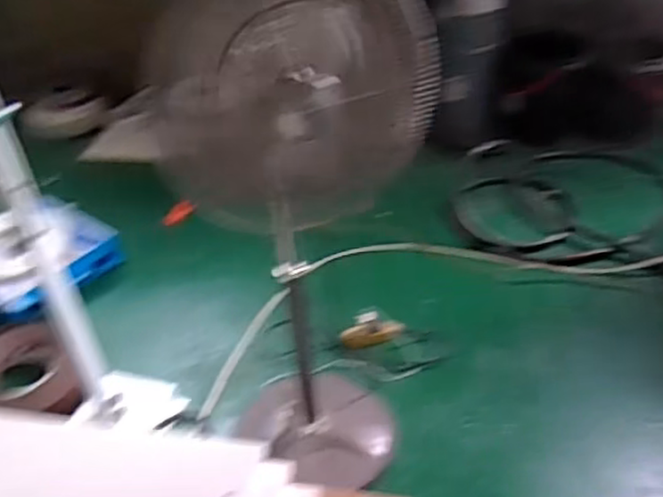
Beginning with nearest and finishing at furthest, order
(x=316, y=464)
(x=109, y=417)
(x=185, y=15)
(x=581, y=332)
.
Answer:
(x=185, y=15)
(x=316, y=464)
(x=109, y=417)
(x=581, y=332)

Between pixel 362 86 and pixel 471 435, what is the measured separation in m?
1.010

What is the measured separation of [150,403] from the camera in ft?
6.216

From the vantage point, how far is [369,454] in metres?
1.746

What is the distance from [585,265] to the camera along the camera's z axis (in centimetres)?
230.8

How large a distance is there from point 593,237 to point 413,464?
3.736 feet

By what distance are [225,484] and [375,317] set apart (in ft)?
4.302

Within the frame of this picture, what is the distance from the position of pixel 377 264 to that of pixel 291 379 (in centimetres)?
42.9

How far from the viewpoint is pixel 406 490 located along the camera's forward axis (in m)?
1.771

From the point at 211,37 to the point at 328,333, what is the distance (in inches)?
44.06

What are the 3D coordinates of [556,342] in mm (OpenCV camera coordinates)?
(667, 281, 2077)

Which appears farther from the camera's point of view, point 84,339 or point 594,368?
point 594,368

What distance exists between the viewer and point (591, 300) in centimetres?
215.0

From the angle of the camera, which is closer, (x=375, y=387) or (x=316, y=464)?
(x=316, y=464)

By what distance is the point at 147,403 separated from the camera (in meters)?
1.883

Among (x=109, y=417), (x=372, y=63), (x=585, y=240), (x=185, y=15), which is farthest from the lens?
(x=585, y=240)

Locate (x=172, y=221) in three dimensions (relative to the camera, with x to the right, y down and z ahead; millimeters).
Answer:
(-610, -98, 2742)

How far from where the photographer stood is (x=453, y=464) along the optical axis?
182.4 centimetres

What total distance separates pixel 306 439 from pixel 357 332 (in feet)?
1.636

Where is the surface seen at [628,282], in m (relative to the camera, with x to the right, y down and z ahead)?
(0.931, 0.111, 2.212)

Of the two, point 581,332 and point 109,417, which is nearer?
point 109,417

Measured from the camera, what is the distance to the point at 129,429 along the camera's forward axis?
1.824 metres

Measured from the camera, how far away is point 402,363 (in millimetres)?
2047
